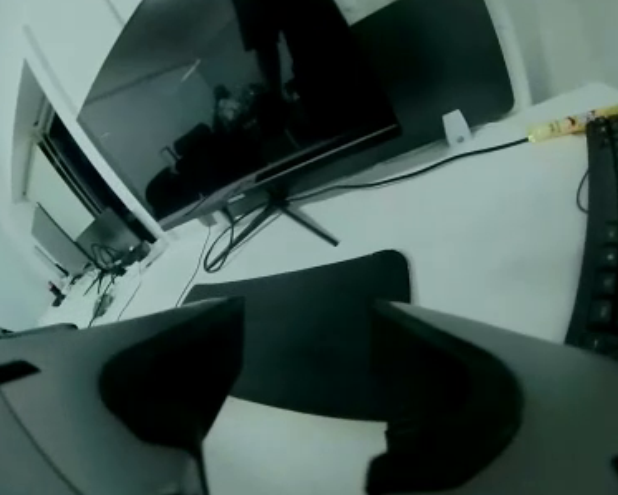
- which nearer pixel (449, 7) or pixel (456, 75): Pixel (449, 7)
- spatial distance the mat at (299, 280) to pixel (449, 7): 46.2cm
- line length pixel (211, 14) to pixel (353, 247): 37.9cm
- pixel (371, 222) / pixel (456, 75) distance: 27.1cm
